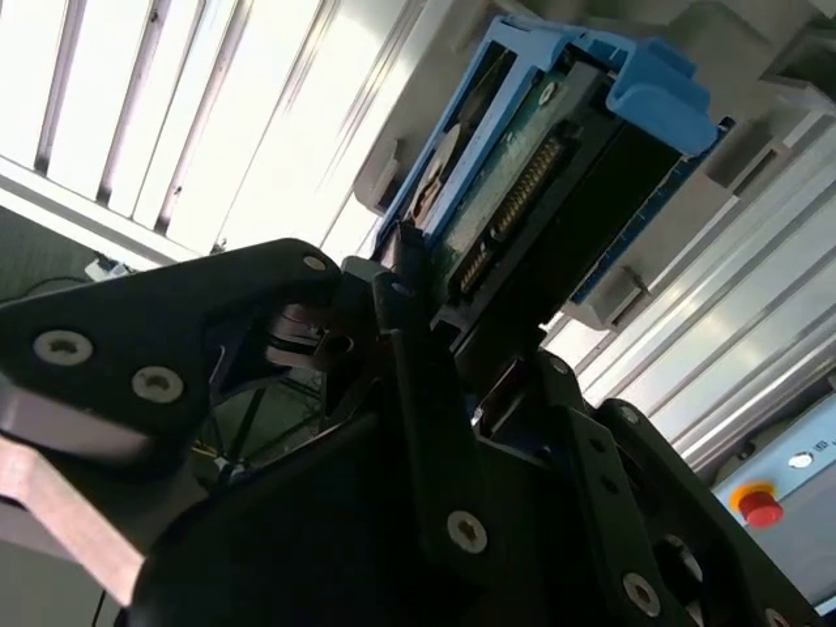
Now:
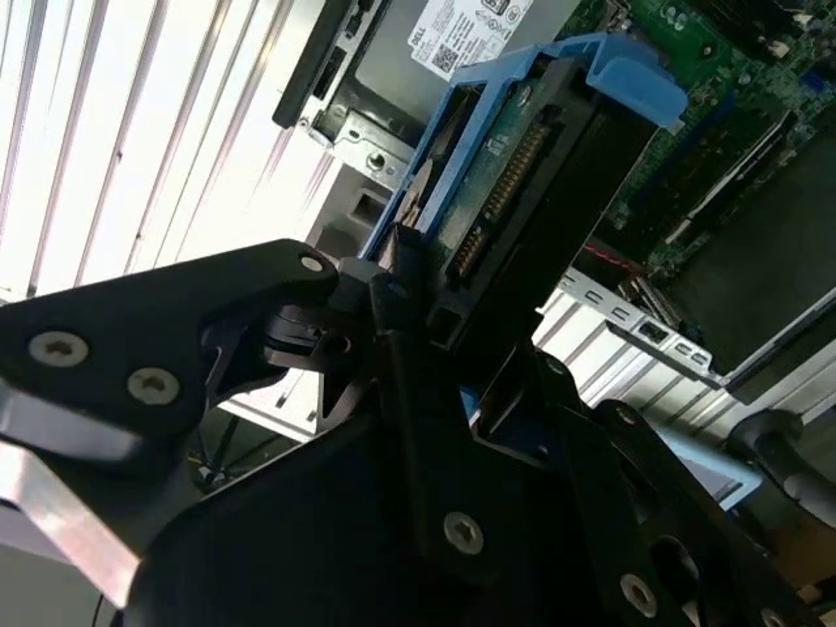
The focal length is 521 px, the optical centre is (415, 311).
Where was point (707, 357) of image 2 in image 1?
out of view
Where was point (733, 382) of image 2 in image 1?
out of view
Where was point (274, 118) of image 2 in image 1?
out of view
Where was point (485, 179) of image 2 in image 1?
moved
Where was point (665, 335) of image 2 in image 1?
out of view
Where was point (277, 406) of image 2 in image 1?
hidden
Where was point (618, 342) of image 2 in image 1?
out of view
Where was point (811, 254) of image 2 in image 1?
out of view
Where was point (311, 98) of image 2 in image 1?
out of view
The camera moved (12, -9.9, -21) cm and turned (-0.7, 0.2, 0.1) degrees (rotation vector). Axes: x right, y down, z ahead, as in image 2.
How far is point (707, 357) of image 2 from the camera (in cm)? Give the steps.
Same point in image 1: out of view, so can't triangulate
Depth ≈ 33.5 cm
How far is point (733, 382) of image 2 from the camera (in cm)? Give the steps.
Same point in image 1: out of view, so can't triangulate
Depth ≈ 35.1 cm
